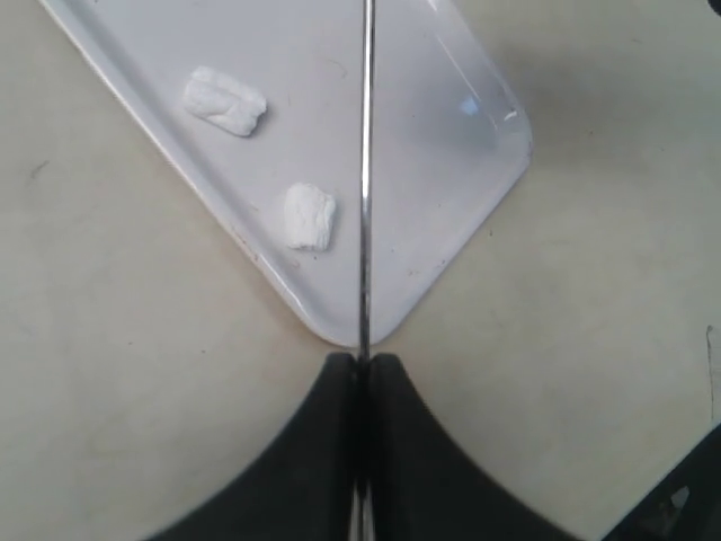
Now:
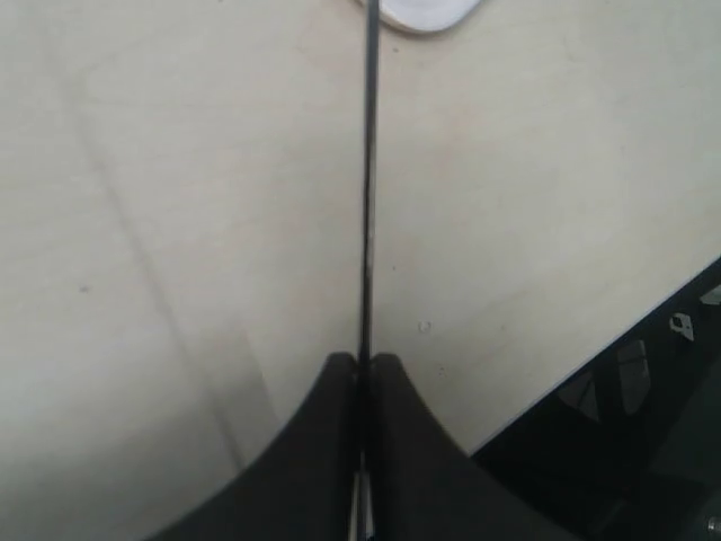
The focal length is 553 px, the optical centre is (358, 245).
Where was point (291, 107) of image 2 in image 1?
[254, 424]
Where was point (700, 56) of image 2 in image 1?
[624, 292]
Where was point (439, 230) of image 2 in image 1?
hidden
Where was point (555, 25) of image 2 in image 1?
[482, 300]
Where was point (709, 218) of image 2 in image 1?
[648, 439]
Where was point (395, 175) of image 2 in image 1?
hidden
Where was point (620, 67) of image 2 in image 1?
[545, 320]
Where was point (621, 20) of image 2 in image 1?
[543, 281]
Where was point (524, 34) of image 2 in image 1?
[454, 314]
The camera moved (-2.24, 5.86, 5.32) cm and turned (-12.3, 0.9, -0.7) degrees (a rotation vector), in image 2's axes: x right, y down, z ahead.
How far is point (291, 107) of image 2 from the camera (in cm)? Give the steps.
Match in image 1: (254, 424)
Lens distortion: small
Corrected for the turn = (254, 424) rotated by (12.3, -0.9, 0.7) degrees = (248, 299)
Shift in y = 299 - 107 = 192 px
Pixels from centre = 299 - 245 = 54 px
Depth = (focal length × move down - pixels from centre × move ahead) / shift = (553 × 5.86 - 54 × 5.32) / 192 = (3240.58 - 287.28) / 192 = 2953.3 / 192 = 15.4 cm
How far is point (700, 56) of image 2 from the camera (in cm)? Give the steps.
Match in image 1: (624, 292)
Lens distortion: small
Corrected for the turn = (624, 292) rotated by (12.3, -0.9, 0.7) degrees = (615, 176)
Shift in y = 176 - 56 = 120 px
Pixels from centre = 176 - 245 = -69 px
Depth = (focal length × move down - pixels from centre × move ahead) / shift = (553 × 5.86 - (-69) × 5.32) / 120 = (3240.58 - (-367.08)) / 120 = 3607.66 / 120 = 30.1 cm
